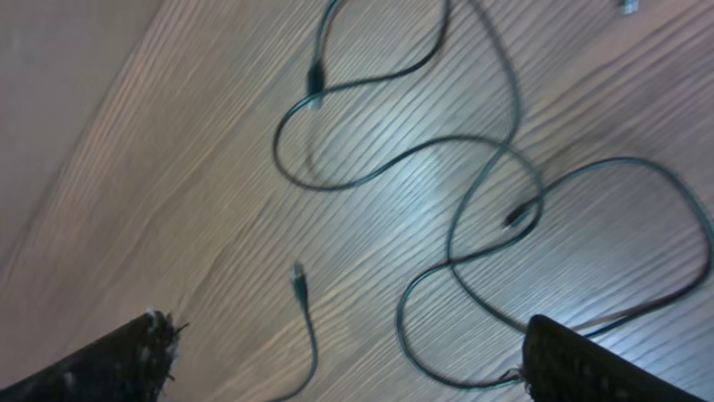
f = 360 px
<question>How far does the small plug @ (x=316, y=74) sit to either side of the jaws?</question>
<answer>0.041 m left</answer>
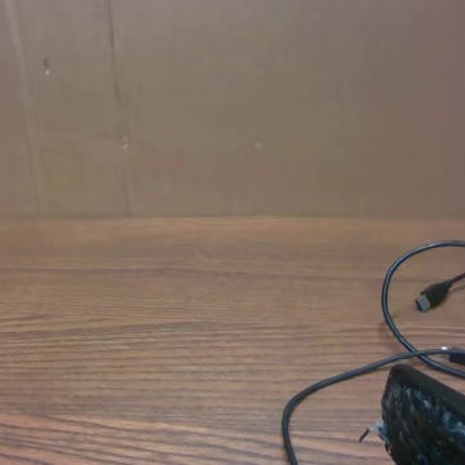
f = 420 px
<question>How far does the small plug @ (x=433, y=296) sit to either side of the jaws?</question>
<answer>0.247 m right</answer>
